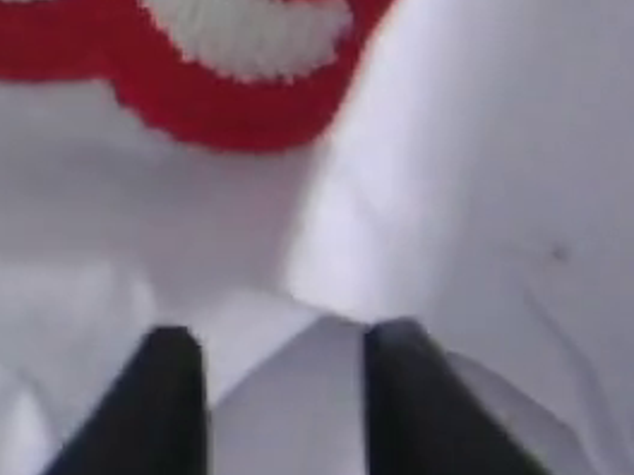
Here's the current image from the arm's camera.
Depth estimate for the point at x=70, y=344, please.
approx. 18 centimeters
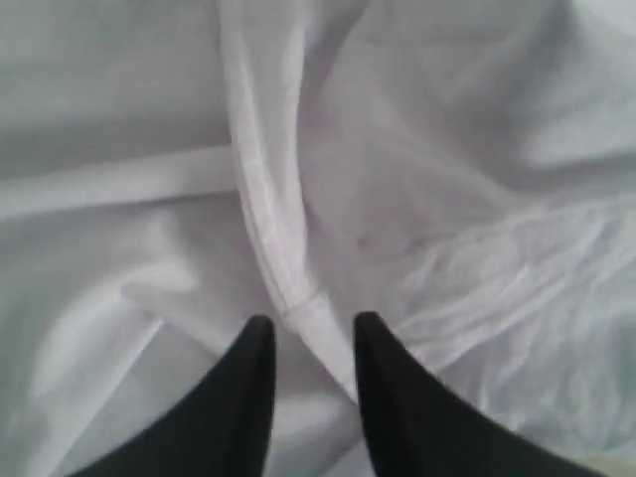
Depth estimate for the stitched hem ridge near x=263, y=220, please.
approx. 21 centimeters
